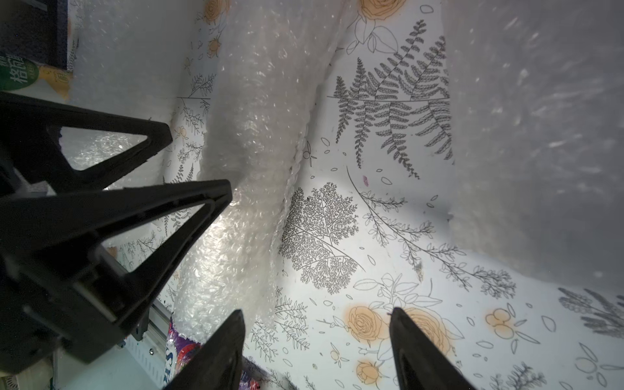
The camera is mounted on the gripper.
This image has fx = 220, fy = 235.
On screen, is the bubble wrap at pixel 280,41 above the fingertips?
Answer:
Yep.
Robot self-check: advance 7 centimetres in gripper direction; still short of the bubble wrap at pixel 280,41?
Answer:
yep
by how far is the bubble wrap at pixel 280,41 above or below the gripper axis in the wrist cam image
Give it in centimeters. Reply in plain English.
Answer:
According to the wrist camera, the bubble wrap at pixel 280,41 sits relative to the claw's center line at 10.9 centimetres up.
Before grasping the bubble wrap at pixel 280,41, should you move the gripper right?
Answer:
nope
